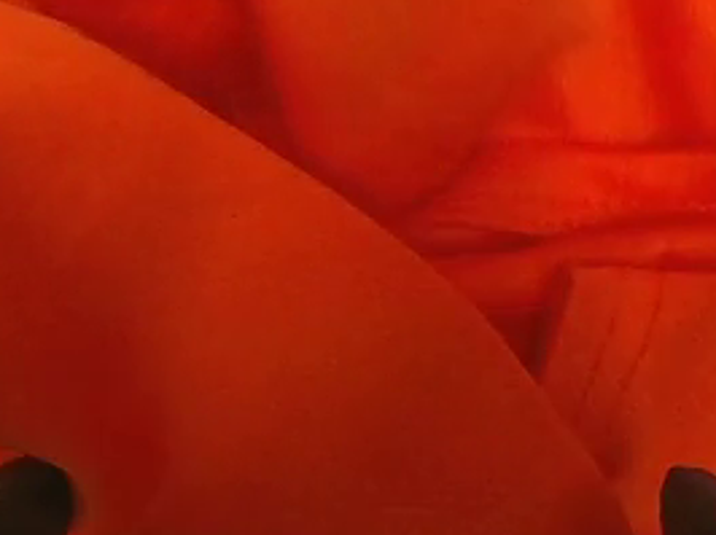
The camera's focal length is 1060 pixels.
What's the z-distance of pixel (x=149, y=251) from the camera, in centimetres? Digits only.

13.3

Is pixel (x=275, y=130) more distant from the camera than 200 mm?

no

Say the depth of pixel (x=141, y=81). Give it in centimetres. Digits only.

13.3

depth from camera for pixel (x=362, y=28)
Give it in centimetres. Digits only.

13.8

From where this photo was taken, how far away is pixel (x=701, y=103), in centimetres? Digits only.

15.9

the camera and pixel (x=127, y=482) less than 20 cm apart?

yes

